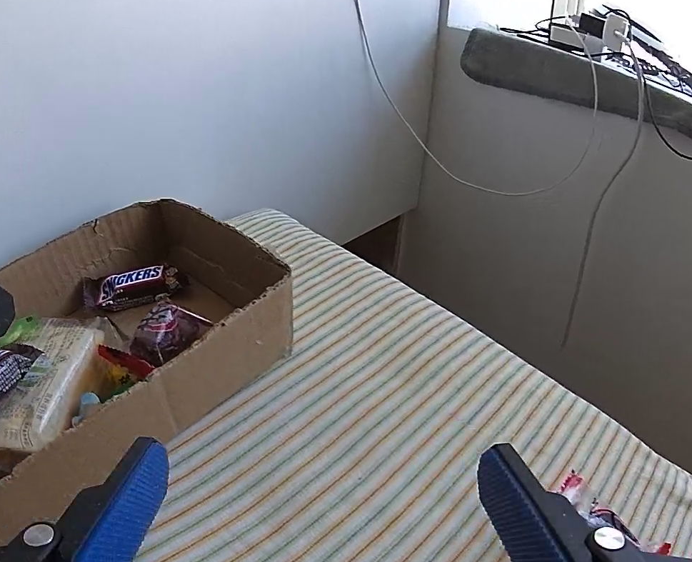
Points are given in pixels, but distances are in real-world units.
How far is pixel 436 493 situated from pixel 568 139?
0.48m

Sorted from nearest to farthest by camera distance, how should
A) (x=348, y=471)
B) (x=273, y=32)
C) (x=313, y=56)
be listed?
1. (x=348, y=471)
2. (x=273, y=32)
3. (x=313, y=56)

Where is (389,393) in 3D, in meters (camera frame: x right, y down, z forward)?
(0.027, 0.069, 0.263)

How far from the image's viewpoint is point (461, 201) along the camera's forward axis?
66.3 cm

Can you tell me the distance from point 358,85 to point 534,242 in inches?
12.80

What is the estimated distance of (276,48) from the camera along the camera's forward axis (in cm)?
39.7

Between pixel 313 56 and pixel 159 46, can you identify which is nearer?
pixel 159 46

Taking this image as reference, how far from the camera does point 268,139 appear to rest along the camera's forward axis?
45.0 cm

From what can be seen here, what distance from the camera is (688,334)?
45.5 centimetres

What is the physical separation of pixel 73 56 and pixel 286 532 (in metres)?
0.35

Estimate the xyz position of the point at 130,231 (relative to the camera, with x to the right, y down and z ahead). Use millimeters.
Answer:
(-173, -44, 324)

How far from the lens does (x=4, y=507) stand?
0.13m

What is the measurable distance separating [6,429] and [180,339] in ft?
0.38

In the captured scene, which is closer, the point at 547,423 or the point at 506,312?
the point at 547,423

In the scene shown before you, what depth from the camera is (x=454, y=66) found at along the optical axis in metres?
0.57

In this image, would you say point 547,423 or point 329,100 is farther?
point 329,100

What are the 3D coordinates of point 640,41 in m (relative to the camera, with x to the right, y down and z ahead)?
(0.626, -0.526, 0.673)

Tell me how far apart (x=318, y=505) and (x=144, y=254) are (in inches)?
9.81

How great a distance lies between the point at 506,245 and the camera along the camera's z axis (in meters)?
0.63

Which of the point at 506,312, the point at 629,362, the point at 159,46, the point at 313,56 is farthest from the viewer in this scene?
the point at 506,312

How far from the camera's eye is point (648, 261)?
473 mm

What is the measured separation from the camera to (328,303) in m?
0.33

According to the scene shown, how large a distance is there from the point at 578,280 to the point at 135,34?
0.60 meters
